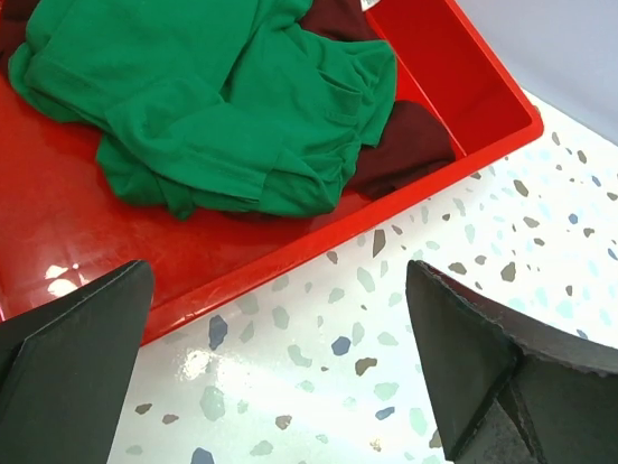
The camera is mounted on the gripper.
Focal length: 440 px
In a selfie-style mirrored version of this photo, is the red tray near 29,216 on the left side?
No
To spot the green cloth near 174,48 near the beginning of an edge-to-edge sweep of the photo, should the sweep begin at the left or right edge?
Left
